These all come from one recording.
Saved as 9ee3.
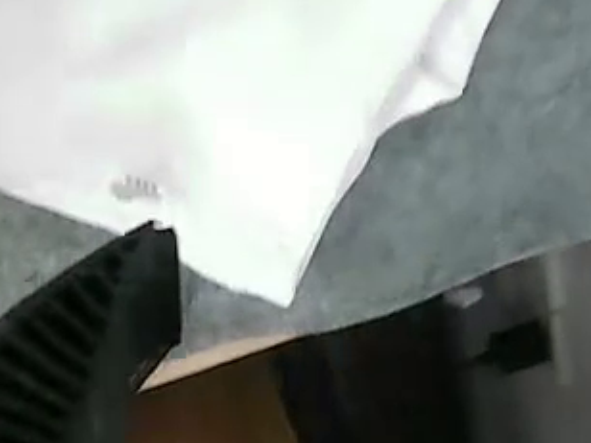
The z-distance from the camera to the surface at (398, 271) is 0.301 m.
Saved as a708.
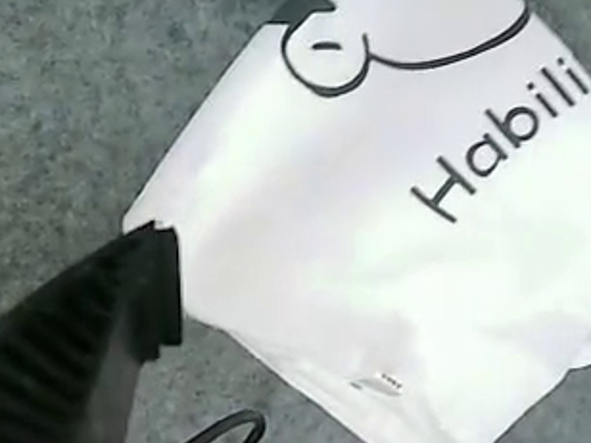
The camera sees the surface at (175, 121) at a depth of 0.273 m.
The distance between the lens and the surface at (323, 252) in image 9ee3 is 0.290 m.
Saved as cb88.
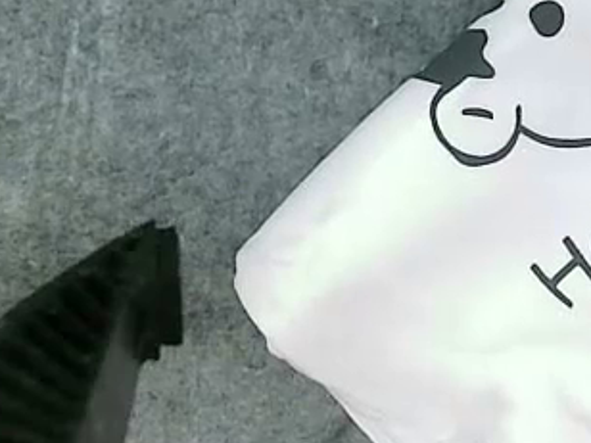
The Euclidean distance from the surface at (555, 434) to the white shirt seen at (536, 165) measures 0.093 m.
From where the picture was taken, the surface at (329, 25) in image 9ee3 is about 0.232 m away.
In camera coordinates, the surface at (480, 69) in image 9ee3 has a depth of 0.274 m.
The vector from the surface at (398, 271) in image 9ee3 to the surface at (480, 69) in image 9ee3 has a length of 0.074 m.
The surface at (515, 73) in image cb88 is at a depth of 0.250 m.
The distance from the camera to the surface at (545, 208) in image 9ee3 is 0.304 m.
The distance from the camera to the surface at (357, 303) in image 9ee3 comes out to 0.302 m.
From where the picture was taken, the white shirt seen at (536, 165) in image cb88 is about 0.264 m away.
